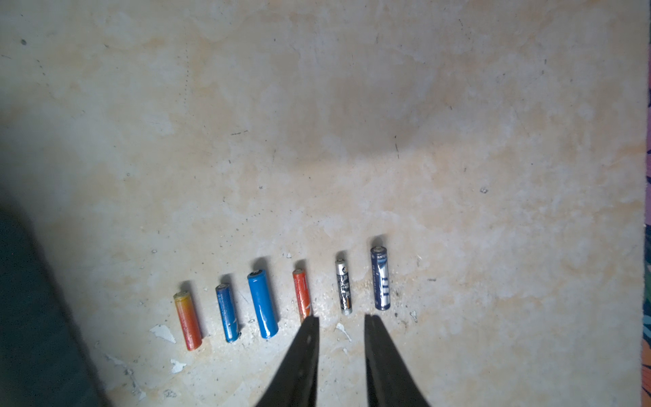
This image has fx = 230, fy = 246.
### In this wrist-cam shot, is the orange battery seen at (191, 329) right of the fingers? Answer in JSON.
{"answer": false}

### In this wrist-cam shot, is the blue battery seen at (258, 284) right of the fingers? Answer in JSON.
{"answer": false}

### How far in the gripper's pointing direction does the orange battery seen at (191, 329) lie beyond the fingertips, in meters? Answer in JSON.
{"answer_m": 0.052}

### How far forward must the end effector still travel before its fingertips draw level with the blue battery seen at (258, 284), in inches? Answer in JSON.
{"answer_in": 2.6}

